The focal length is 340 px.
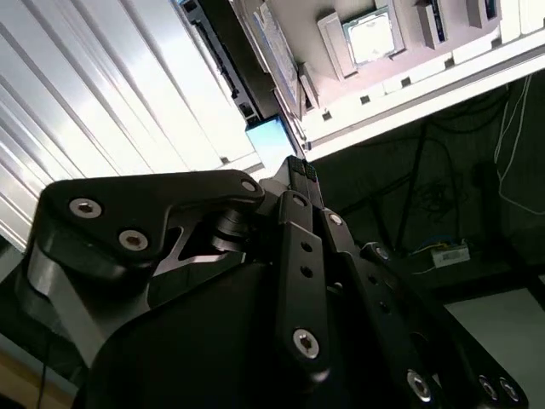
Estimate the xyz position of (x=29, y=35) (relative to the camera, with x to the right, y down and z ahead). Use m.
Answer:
(-0.225, -0.156, 0.310)

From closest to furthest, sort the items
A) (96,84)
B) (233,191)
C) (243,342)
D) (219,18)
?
(243,342), (233,191), (219,18), (96,84)

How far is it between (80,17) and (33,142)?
156 mm

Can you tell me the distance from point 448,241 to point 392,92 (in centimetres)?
135.2

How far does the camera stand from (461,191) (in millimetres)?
1332

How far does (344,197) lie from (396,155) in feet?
0.840

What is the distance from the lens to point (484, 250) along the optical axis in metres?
1.493

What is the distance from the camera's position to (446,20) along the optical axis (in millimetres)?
278

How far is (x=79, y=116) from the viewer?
1.157 feet

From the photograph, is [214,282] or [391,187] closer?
[214,282]

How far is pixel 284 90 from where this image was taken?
0.193 metres

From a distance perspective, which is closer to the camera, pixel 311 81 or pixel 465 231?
pixel 311 81

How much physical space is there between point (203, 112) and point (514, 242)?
161.6cm

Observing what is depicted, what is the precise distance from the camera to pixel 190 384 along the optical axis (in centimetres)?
5.6

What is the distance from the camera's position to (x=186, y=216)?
94mm

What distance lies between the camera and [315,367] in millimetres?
61

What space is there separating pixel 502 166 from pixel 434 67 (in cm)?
120.7

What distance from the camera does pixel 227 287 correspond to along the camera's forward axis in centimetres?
7.9

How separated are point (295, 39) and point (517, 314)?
177.2 centimetres

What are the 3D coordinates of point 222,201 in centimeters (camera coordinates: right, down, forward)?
(-1.5, 0.0, 10.2)

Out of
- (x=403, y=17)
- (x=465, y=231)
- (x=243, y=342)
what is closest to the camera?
(x=243, y=342)

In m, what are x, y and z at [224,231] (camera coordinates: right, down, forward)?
(-0.015, 0.009, 0.110)
